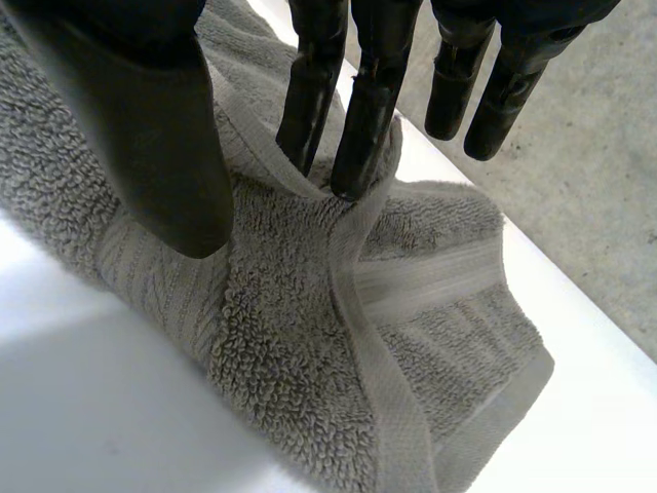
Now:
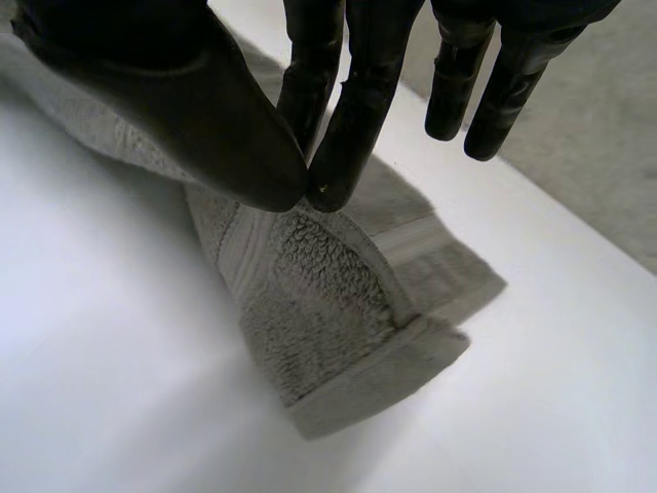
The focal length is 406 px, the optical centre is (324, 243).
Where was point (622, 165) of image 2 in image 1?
[624, 224]
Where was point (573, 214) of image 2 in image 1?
[561, 272]
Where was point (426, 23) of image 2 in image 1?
[422, 33]
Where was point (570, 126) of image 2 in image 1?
[571, 172]
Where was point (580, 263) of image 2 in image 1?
[580, 331]
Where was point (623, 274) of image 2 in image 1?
[621, 351]
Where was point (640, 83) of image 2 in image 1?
[655, 135]
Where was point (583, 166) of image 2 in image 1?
[580, 220]
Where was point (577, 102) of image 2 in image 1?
[582, 145]
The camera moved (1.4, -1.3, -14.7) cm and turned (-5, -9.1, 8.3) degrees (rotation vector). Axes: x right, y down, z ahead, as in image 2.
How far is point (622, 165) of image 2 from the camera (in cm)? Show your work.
Same point in image 1: (624, 224)
Lens distortion: small
Corrected for the turn = (624, 224) rotated by (5, 9.1, -8.3) degrees = (733, 127)
Parallax in x = 733 − 622 = 111 px
Pixels from centre = 733 − 324 = 409 px
Depth = (focal length × move right − pixels from centre × move ahead) ÷ parallax = (406 × 1.4 − 409 × (-14.7)) ÷ 111 = (568.4 − (-6012.3)) ÷ 111 = 6580.7 ÷ 111 = 59.3 cm
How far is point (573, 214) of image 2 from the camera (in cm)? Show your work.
Same point in image 1: (561, 272)
Lens distortion: small
Corrected for the turn = (561, 272) rotated by (5, 9.1, -8.3) degrees = (657, 194)
Parallax in x = 657 − 573 = 84 px
Pixels from centre = 657 − 324 = 333 px
Depth = (focal length × move right − pixels from centre × move ahead) ÷ parallax = (406 × 1.4 − 333 × (-14.7)) ÷ 84 = (568.4 − (-4895.1)) ÷ 84 = 5463.5 ÷ 84 = 65.0 cm
